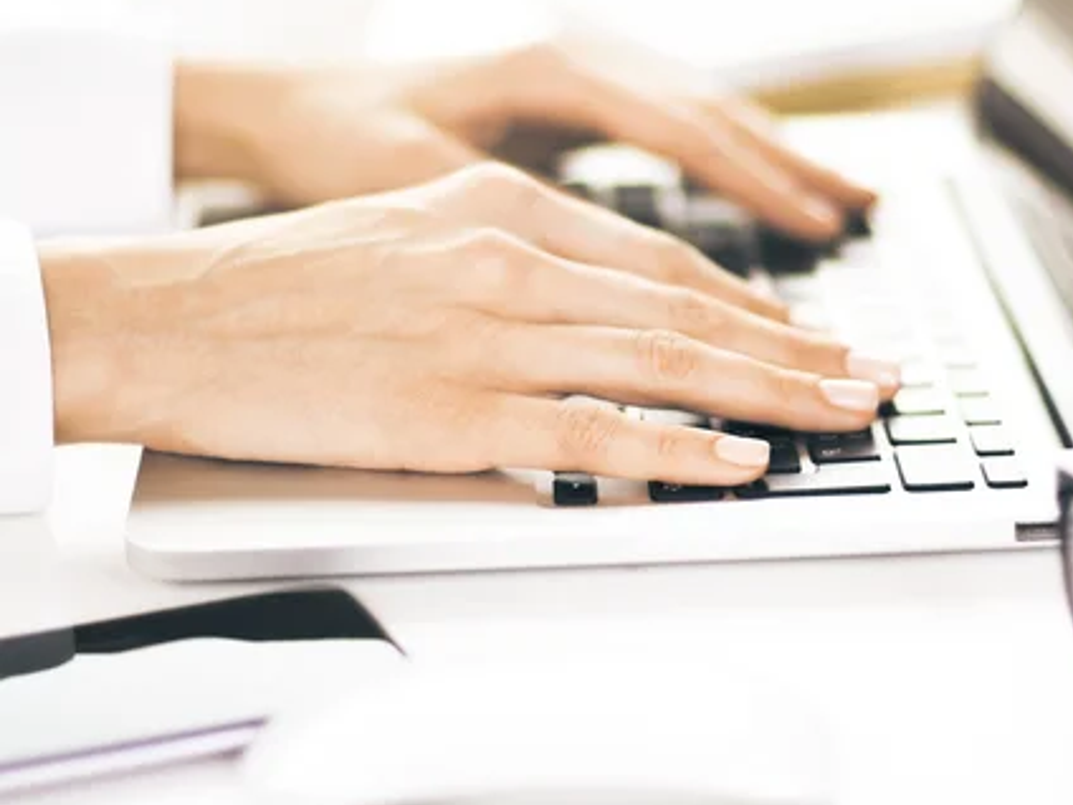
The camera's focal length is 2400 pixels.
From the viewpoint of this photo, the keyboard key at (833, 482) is 56 centimetres away.
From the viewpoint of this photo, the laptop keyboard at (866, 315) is 66 centimetres away.
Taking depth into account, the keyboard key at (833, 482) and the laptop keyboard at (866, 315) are 10 centimetres apart.
